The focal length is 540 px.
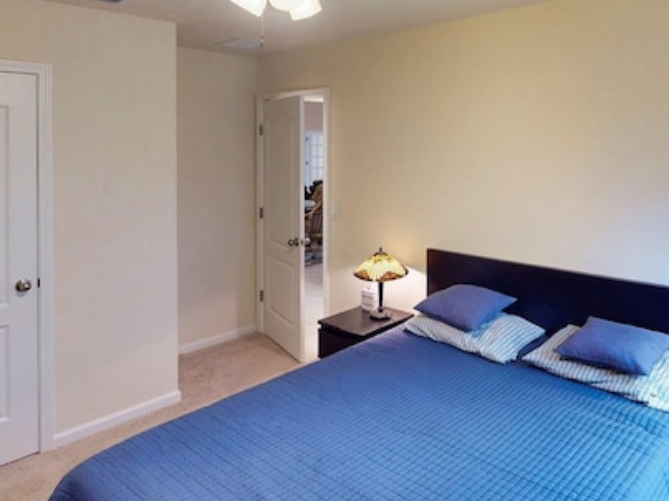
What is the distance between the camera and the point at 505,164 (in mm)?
2942

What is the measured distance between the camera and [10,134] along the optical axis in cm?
292

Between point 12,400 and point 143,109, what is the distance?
5.71 ft

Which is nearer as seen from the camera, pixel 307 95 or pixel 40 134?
pixel 40 134

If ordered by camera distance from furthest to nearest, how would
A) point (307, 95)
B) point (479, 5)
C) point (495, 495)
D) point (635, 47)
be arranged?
point (307, 95), point (479, 5), point (635, 47), point (495, 495)

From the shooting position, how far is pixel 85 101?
314 cm

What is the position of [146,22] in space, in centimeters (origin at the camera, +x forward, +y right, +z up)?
(331, -108, 133)

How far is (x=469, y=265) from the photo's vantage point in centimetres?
314

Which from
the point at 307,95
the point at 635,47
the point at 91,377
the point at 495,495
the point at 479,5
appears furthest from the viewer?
the point at 307,95

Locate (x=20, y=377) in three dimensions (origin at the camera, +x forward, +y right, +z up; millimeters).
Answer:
(3066, -1640, -675)

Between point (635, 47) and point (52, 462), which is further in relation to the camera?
point (52, 462)

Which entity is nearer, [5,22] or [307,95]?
[5,22]

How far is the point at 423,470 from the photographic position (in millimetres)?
1658

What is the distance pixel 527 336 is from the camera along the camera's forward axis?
264 centimetres

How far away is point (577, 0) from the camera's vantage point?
8.41 ft

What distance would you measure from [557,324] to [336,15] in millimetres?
2114

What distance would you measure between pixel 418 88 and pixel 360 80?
20.5 inches

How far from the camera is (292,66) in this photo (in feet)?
14.1

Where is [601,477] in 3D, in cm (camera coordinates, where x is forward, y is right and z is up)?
(157, 82, -69)

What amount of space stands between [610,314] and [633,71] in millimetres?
1158

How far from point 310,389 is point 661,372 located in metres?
1.45

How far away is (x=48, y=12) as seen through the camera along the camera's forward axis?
2990mm

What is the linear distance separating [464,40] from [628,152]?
118 centimetres
